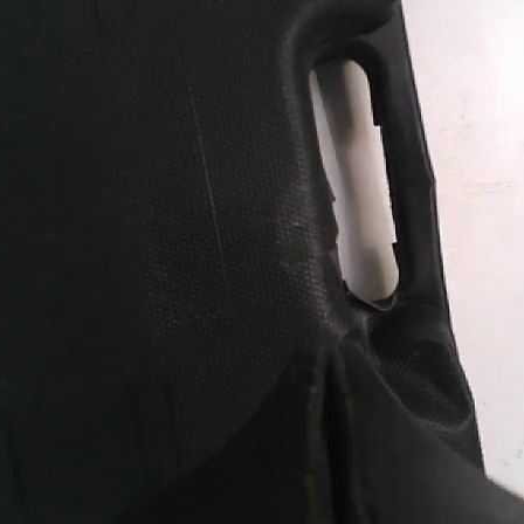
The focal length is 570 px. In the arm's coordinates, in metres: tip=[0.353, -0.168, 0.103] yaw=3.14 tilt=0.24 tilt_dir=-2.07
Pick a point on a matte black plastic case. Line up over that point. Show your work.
Matte black plastic case: at (177, 388)
Where the gripper would land: (307, 328)
Offset right in the image ≈ -0.040 m
Offset up in the image ≈ -0.018 m
Image right, in the arm's axes = (cos(yaw), sin(yaw)) = (cos(3.14), sin(3.14)) = (-1.000, 0.002)
Image up, in the arm's axes = (-sin(yaw), cos(yaw)) = (-0.002, -1.000)
Move = offset right × image right + offset up × image up = -0.040 × (-1.000, 0.002) + (-0.018) × (-0.002, -1.000) = (0.040, 0.018) m
Goal = tip + move = (0.353, -0.168) + (0.040, 0.018) = (0.393, -0.150) m
Length of the move = √(0.040² + 0.018²) = 0.044 m
Lined up before the move (within 0.02 m)? 0.044 ≥ 0.02, so no
